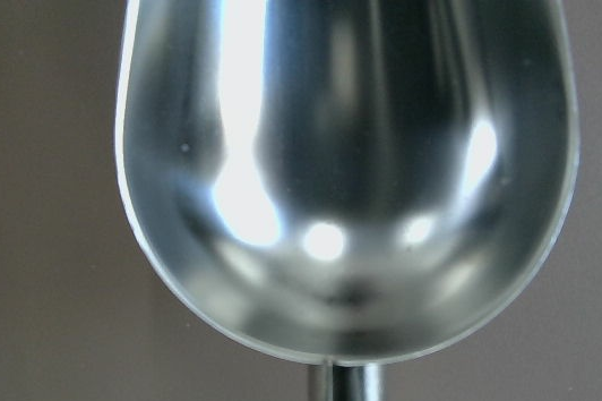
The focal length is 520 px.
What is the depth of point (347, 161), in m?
0.128
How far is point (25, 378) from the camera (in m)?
0.215
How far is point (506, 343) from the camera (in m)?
0.203
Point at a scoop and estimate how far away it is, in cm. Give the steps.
Position in the image: (347, 172)
Endpoints: (157, 271), (535, 271)
Size in the image = 535 − 157 = 378 px
Real size ≈ 9.5 cm
Distance from the camera = focal length × real size ÷ size in the image = 520 × 9.5 ÷ 378 = 13.1 cm
